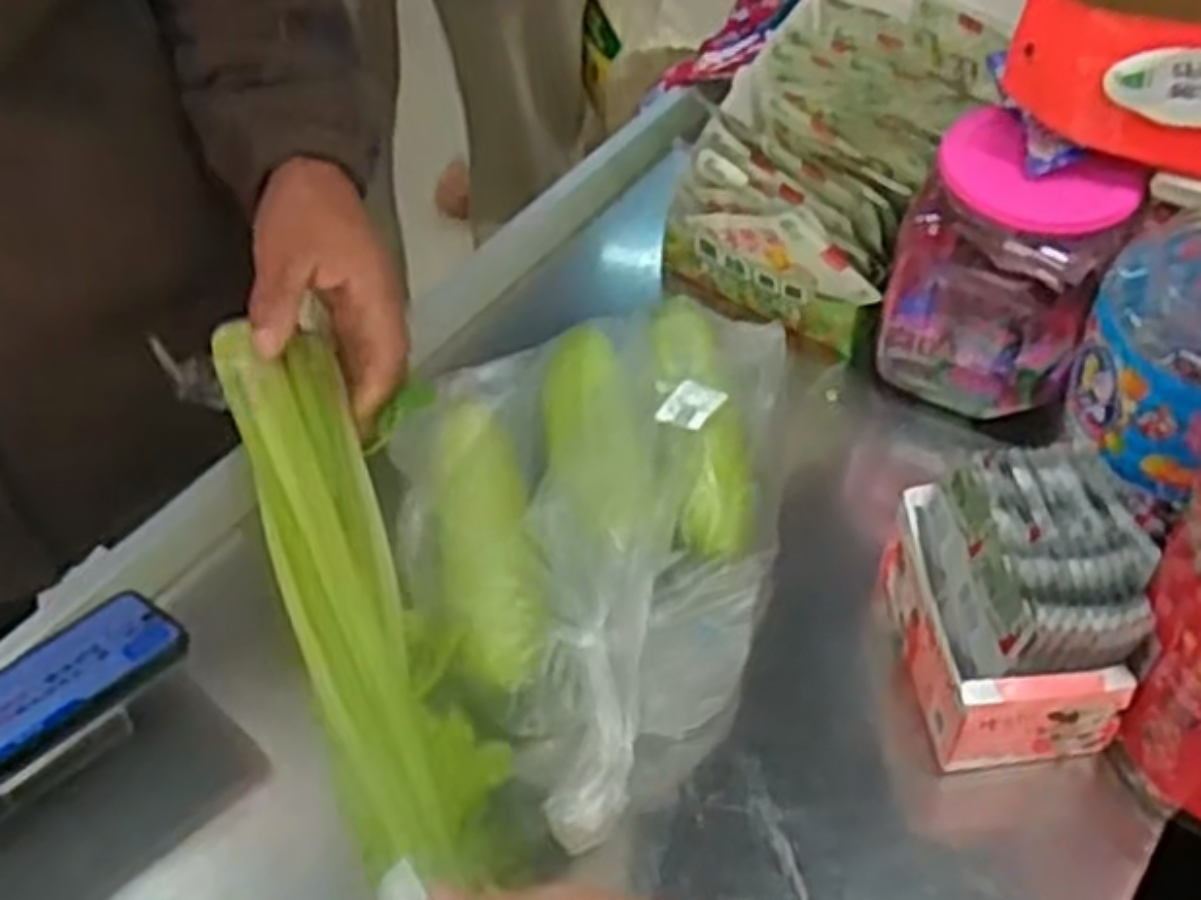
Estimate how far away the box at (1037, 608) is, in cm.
69.4
